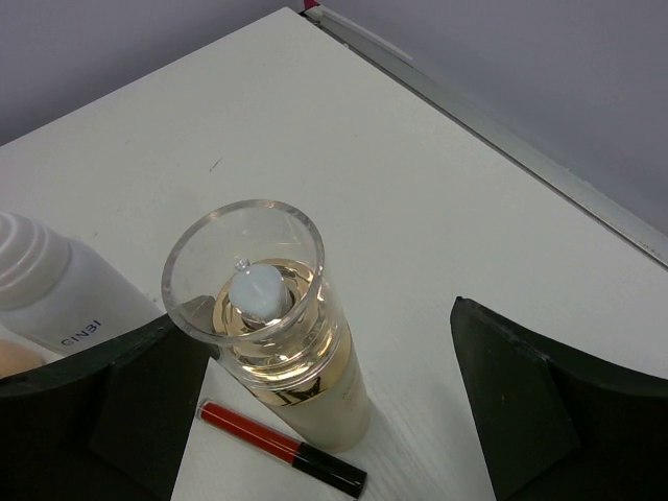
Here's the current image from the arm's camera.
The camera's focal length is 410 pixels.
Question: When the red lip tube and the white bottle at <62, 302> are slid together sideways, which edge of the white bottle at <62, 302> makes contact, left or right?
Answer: right

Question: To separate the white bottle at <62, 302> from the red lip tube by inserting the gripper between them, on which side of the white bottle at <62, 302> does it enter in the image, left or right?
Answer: right

